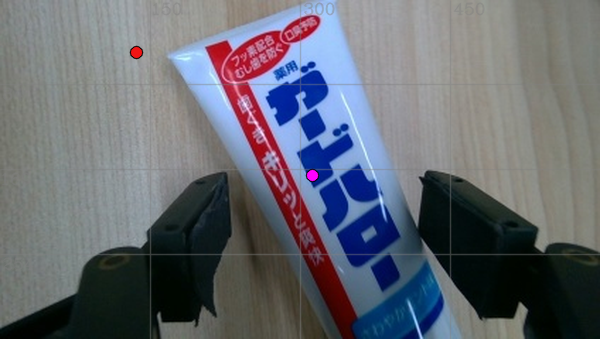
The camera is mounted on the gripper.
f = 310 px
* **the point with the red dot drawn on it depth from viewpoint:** 108 millimetres
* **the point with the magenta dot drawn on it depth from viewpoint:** 92 millimetres
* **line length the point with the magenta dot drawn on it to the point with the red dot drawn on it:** 77 millimetres
